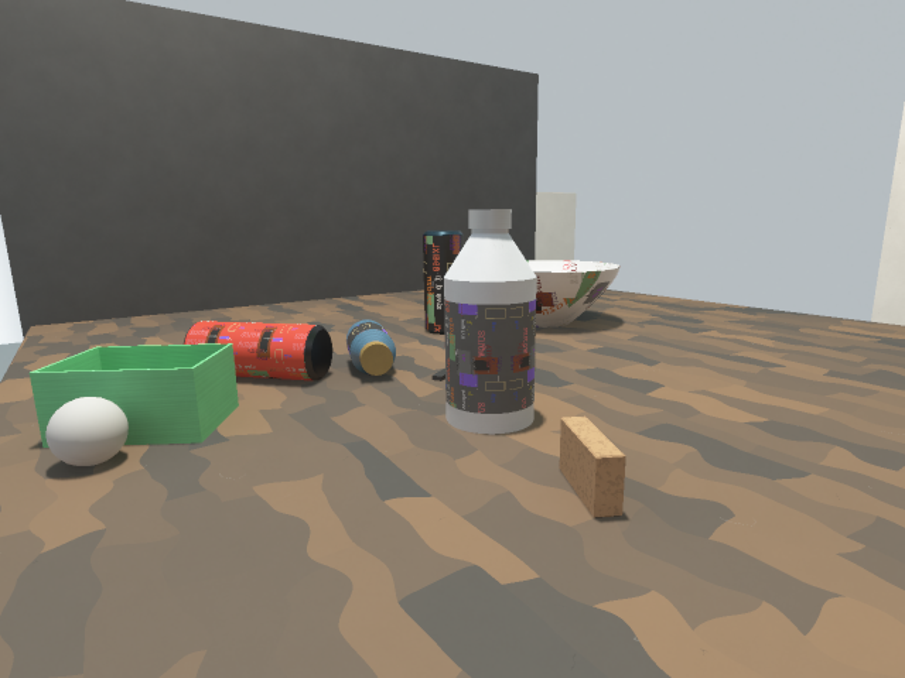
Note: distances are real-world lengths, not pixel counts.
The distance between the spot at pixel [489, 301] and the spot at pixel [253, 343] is 25.1 cm.
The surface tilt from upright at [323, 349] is 0 degrees.
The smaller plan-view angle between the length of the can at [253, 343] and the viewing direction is 77 degrees.
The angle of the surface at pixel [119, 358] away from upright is 0 degrees.
